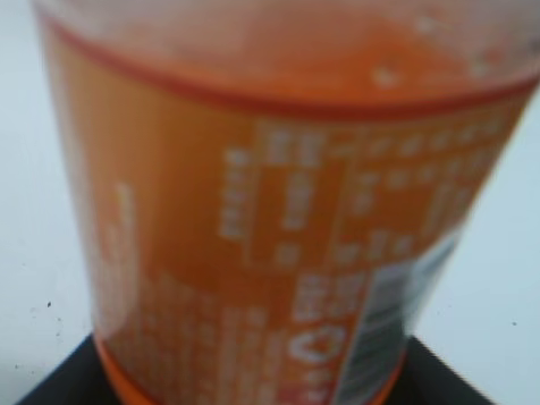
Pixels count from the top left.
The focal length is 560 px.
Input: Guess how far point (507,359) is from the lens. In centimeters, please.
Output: roughly 19.4 centimeters
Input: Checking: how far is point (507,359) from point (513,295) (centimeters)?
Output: roughly 2.9 centimeters
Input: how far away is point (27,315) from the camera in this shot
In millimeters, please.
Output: roughly 181 millimeters
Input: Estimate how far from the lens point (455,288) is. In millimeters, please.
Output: roughly 215 millimeters
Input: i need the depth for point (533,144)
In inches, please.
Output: roughly 11.4 inches
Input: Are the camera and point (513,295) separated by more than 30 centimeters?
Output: no
